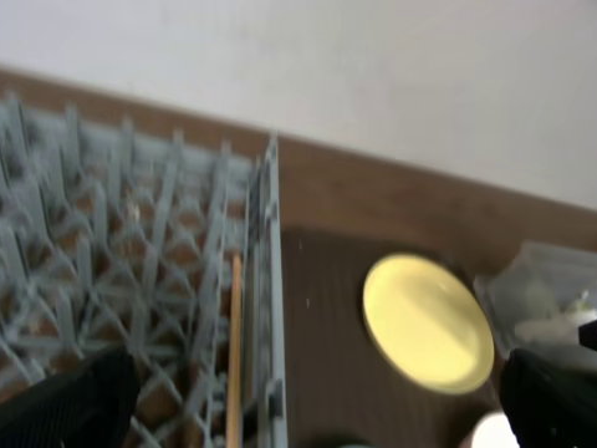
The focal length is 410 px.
Q: Does the TCP fall short of the big grey plastic dish rack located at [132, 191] after 20 cm along its heading? Return a boolean.
A: true
Q: Do we move right or left to line up with the big grey plastic dish rack?
A: left
